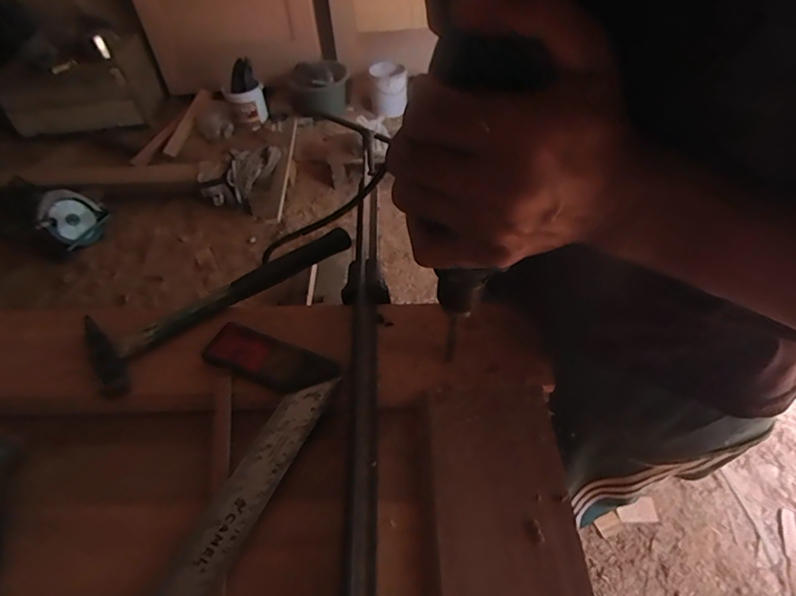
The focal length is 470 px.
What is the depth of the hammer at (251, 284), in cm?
46.7
